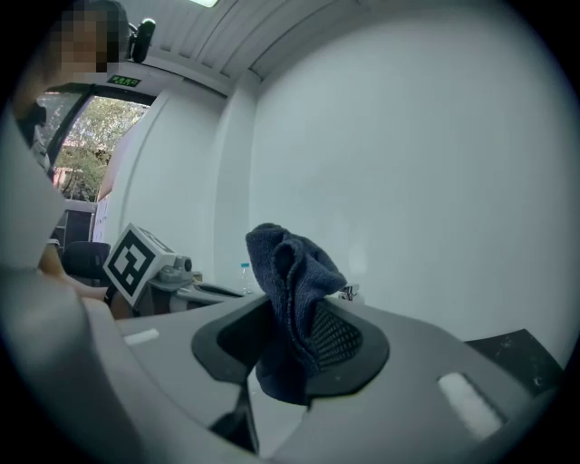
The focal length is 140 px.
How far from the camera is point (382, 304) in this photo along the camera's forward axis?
29.6cm

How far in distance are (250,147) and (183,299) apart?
95.2cm

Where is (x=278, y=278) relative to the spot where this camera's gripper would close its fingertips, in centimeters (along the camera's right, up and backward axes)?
(-0.2, 1.7, 1.1)

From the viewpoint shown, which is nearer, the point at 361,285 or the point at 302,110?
the point at 361,285

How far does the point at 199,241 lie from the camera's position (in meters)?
0.723

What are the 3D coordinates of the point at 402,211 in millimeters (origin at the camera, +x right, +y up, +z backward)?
(283, 45, -289)

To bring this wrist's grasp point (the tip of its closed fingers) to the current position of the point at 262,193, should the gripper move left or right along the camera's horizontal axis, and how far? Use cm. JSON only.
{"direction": "left", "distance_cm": 14.1}

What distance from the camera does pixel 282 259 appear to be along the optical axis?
99 mm

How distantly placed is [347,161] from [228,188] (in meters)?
0.583

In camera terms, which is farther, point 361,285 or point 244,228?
point 244,228

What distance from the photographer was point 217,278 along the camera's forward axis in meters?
0.561

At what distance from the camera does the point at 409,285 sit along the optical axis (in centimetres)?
26.0

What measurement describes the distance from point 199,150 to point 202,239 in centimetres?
69.7

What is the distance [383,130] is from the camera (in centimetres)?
31.8

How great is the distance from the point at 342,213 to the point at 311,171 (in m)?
0.209

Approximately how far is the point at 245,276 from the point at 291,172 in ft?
1.514

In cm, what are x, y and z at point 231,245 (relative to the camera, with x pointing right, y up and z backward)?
(-29.5, -7.8, -64.3)

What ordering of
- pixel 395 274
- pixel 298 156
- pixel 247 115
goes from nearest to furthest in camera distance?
pixel 395 274
pixel 298 156
pixel 247 115

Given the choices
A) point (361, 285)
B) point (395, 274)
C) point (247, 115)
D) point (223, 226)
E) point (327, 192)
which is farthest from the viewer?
point (247, 115)

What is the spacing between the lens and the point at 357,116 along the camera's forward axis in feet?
1.229

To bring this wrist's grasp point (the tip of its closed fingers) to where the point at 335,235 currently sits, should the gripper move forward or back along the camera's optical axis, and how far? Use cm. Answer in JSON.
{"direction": "forward", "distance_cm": 30.6}

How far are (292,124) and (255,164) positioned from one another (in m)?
0.315

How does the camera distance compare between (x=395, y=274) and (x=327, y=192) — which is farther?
(x=327, y=192)

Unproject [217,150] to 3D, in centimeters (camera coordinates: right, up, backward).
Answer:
(-46.3, 49.1, -72.5)

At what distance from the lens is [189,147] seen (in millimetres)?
782

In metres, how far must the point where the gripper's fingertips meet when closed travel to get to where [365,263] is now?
0.320

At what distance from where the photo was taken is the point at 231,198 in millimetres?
680
